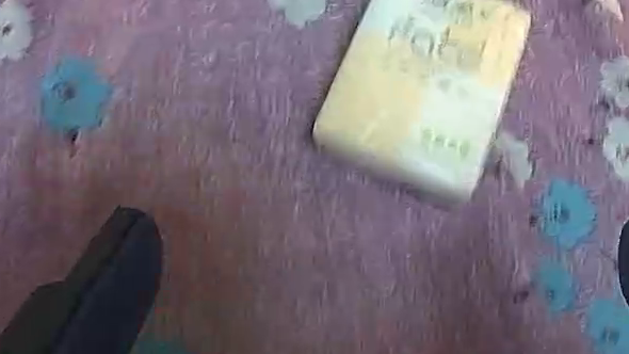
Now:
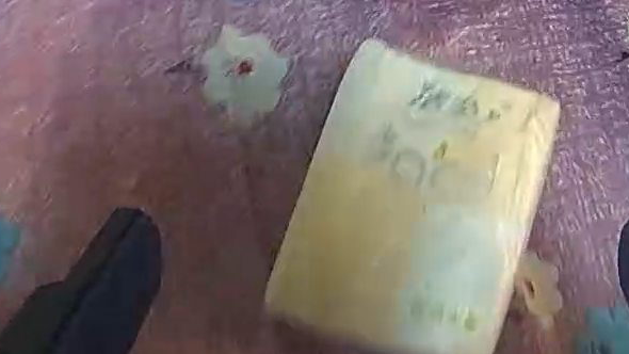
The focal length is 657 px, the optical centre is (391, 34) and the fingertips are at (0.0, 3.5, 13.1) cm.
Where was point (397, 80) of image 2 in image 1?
out of view
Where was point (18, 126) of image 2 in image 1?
[120, 11]
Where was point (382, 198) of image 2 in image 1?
[402, 60]
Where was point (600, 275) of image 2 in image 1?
[562, 158]
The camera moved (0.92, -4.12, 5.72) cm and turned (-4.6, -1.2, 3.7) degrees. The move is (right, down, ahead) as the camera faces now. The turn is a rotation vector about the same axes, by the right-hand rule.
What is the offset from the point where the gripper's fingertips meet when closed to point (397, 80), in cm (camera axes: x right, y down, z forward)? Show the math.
Match in image 1: out of view, so can't triangulate
Depth by eye ~ 14.1 cm
Right of the camera = (x - centre x) * depth / focal length = (397 - 391) * 14.1 / 657 = 0.1 cm
Down from the camera = (y - centre y) * depth / focal length = (80 - 34) * 14.1 / 657 = 1.0 cm
Offset = (right, down, depth) - fingertips = (0.1, 1.0, 14.1) - (0.0, 3.5, 13.1) = (0.1, -2.5, 1.0) cm
Between the fingers? no
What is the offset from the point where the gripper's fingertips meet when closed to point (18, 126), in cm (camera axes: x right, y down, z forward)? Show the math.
Match in image 1: (120, 11)
Lens distortion: too large to triangulate
Depth by eye ~ 14.8 cm
Right of the camera ~ -9.6 cm
Down from the camera ~ 2.3 cm
Offset = (right, down, depth) - fingertips = (-9.6, 2.3, 14.8) - (0.0, 3.5, 13.1) = (-9.6, -1.2, 1.7) cm
Between the fingers? no
